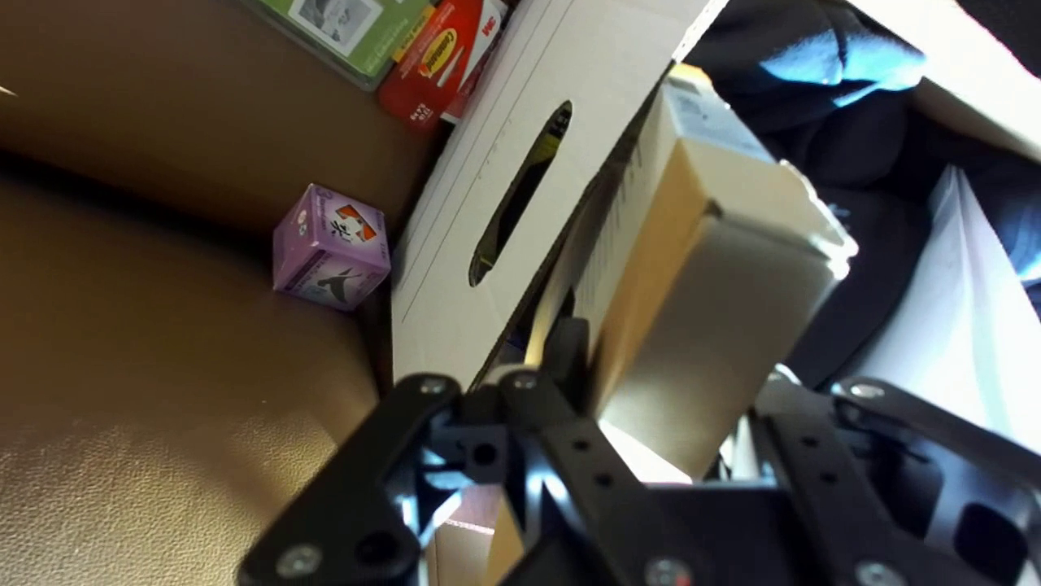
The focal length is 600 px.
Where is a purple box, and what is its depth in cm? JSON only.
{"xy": [333, 253], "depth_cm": 41.0}
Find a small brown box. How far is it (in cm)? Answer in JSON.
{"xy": [699, 325], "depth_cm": 11.3}
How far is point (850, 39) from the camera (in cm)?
27.8
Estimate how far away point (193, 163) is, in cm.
40.7
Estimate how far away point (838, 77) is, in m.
0.300
